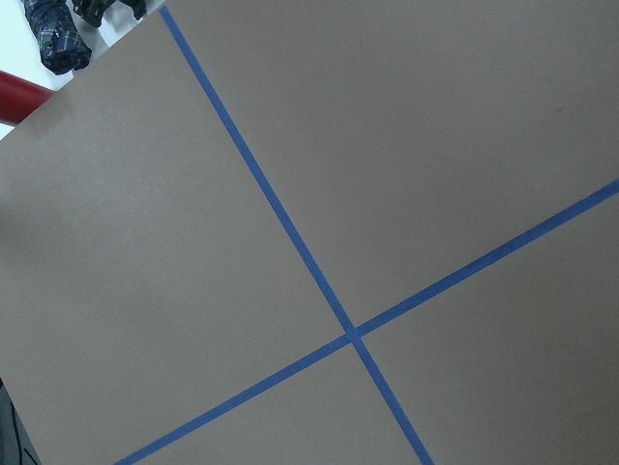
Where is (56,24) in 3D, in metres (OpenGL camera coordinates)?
(-0.329, 0.273, -0.582)

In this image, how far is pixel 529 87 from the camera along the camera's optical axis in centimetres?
39.0

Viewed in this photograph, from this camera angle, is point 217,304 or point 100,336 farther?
point 100,336

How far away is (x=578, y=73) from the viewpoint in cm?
38.0

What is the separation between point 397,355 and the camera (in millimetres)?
418

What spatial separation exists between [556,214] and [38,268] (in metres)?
0.545

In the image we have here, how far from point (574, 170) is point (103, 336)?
19.51 inches

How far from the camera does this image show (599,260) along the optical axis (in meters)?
0.377

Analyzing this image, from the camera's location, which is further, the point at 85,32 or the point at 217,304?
the point at 85,32

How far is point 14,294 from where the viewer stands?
20.77 inches

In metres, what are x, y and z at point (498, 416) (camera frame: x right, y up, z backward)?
(0.166, -0.159, -0.396)

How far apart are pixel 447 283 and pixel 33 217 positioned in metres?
0.464

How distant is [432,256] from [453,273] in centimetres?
2.3

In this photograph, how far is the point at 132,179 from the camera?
489mm

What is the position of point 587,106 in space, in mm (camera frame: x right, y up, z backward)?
(235, 109, -379)

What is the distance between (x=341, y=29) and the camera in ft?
1.415

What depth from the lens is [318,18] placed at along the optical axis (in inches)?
17.21

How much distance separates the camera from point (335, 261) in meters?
0.432

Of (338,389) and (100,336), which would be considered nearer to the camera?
(338,389)

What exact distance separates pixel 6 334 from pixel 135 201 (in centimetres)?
23.4

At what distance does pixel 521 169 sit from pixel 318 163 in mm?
182

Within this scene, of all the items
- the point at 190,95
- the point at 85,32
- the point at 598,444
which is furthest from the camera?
the point at 85,32

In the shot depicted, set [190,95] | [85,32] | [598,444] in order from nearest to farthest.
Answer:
1. [598,444]
2. [190,95]
3. [85,32]
